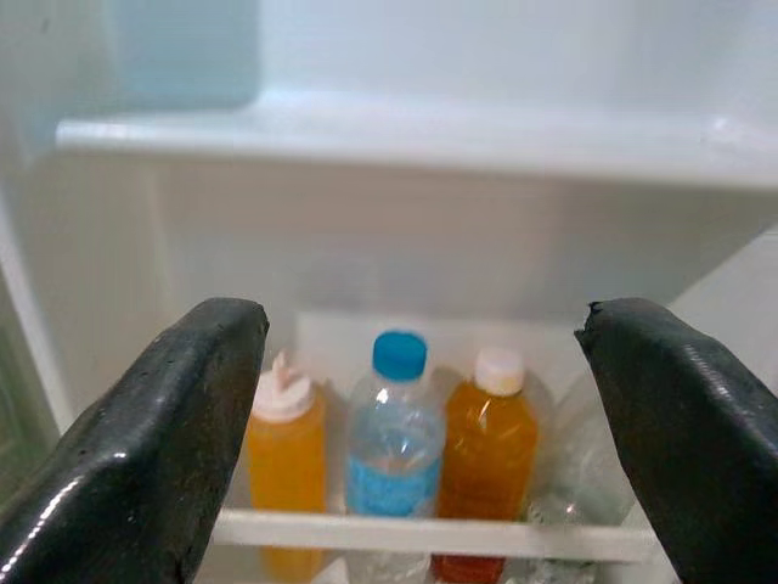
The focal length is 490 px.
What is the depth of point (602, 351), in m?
0.094
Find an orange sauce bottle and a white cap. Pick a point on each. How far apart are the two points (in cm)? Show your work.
Orange sauce bottle: pixel (492, 426), depth ~ 29.0 cm
White cap: pixel (285, 392), depth ~ 28.8 cm
Gap across the image ~ 12.5 cm
Depth gap = 29.0 - 28.8 = 0.2 cm
Distance = sqrt(gap across the image**2 + depth gap**2) = sqrt(12.5**2 + 0.2**2) = 12.5 cm
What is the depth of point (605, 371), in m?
0.093
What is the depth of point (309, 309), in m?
0.300
